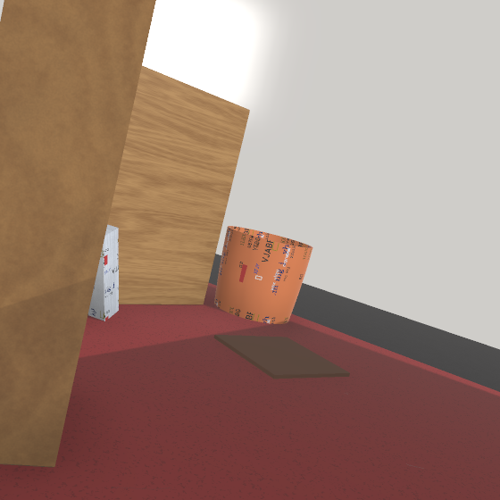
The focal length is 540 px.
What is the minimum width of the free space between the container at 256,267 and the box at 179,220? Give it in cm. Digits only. 1.2
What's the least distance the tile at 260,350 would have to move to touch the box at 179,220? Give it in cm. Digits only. 9.1
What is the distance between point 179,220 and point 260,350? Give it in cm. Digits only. 15.6
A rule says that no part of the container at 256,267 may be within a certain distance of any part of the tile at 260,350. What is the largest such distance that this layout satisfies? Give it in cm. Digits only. 5.2
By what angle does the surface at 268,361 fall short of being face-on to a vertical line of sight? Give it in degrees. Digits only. 0
